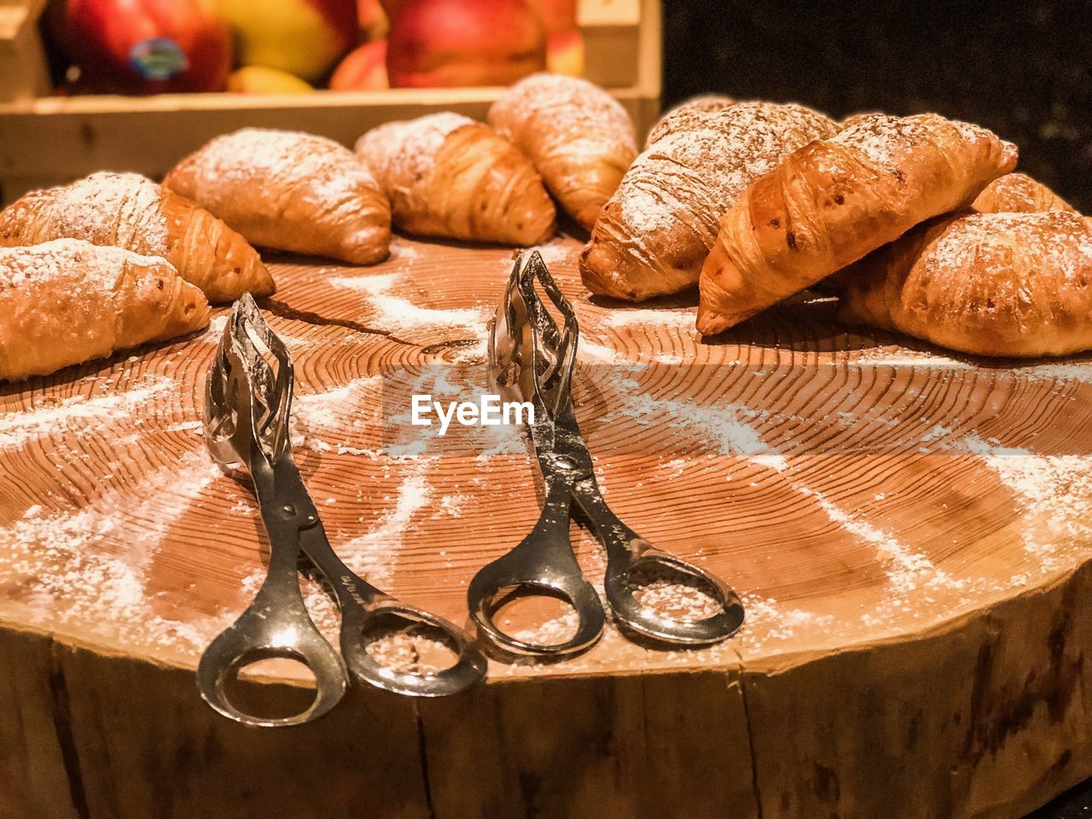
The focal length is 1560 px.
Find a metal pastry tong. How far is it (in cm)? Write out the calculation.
Location: (295, 537)
Edges: (236, 304), (344, 691)
Apparent span = √((344 - 236)² + (691 - 304)²) = 402 px
Physical span ≈ 14.2 cm
Distance from the camera = focal length · physical span / apparent span = 1560 · 14.2 / 402 = 55.1 cm
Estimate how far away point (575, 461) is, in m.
0.61
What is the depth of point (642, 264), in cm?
76.5
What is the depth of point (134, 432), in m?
0.66
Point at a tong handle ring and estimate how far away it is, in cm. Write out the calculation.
Location: (405, 624)
Edges: (342, 628), (484, 676)
Apparent span = √((484 - 342)² + (676 - 628)²) = 150 px
Physical span ≈ 5.0 cm
Distance from the camera = focal length · physical span / apparent span = 1560 · 5.0 / 150 = 52.0 cm
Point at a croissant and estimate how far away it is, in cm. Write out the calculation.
Location: (842, 206)
Edges: (700, 285), (986, 130)
Apparent span = √((986 - 700)² + (285 - 130)²) = 325 px
Physical span ≈ 14.7 cm
Distance from the camera = focal length · physical span / apparent span = 1560 · 14.7 / 325 = 70.6 cm
